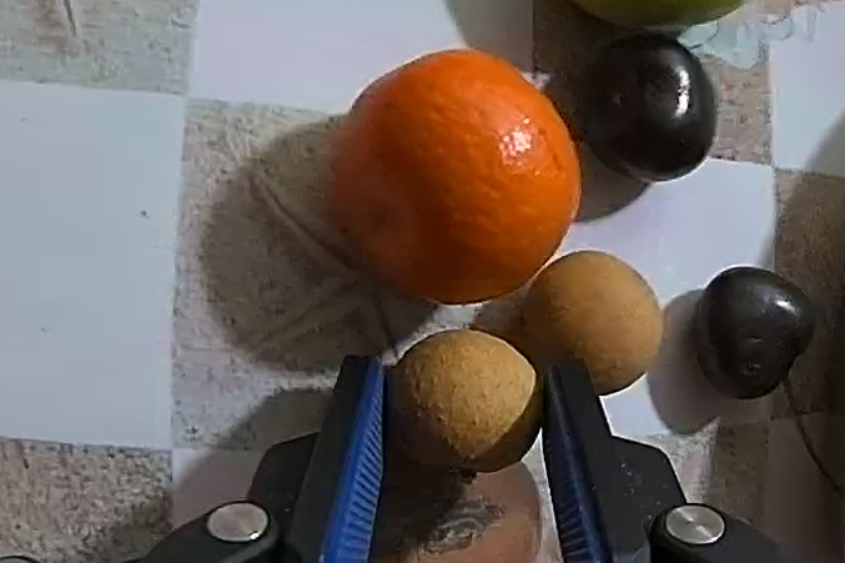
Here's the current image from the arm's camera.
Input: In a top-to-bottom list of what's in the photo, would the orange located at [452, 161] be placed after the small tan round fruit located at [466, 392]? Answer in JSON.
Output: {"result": "no"}
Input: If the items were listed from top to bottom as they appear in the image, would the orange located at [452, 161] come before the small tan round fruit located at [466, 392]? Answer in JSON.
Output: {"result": "yes"}
